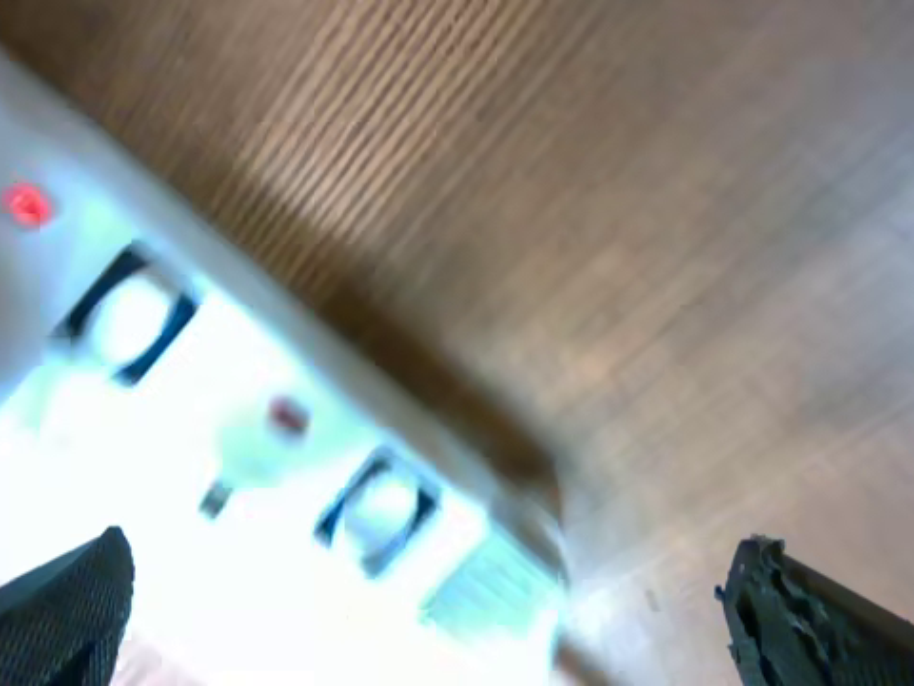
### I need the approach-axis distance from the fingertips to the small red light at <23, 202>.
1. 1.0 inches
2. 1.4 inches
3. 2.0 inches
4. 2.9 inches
1

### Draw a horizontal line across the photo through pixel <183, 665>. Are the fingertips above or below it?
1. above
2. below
1

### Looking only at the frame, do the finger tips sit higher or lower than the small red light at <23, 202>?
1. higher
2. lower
2

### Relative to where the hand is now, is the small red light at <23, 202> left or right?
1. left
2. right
1

